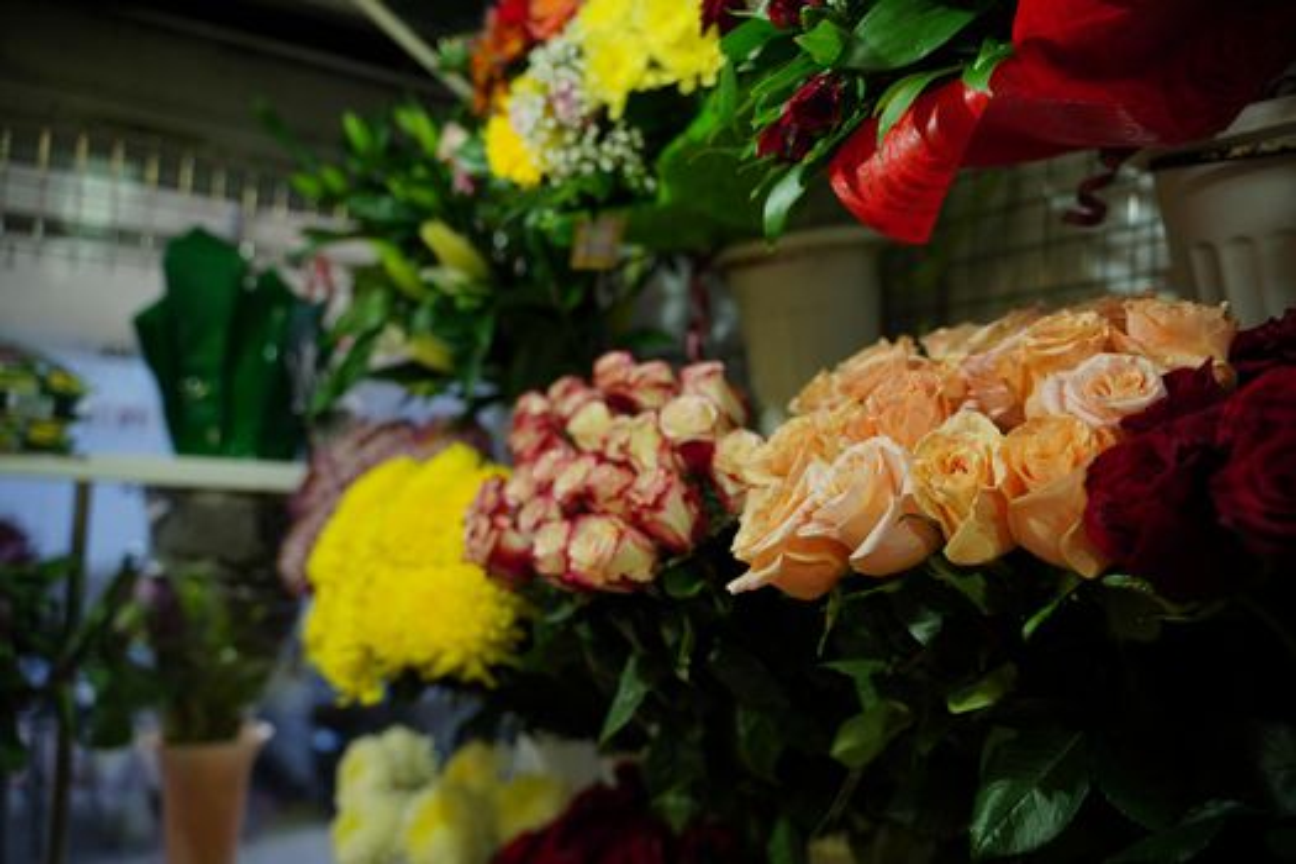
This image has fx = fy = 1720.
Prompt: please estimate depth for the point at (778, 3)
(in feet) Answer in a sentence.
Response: From the viewpoint of this photo, the point at (778, 3) is 4.6 feet away.

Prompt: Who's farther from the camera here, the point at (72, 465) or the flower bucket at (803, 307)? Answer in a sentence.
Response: Comparing how far the point at (72, 465) and the flower bucket at (803, 307) are from the camera, the farther is the point at (72, 465).

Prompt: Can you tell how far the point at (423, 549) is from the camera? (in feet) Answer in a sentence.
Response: The distance between the lens and the point at (423, 549) is 6.0 feet.

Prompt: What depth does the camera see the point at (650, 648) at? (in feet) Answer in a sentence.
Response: The point at (650, 648) has a depth from the camera of 5.1 feet.

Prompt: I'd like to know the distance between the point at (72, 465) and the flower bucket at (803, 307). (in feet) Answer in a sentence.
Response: The 3D distance between the point at (72, 465) and the flower bucket at (803, 307) comes to 3.9 feet.

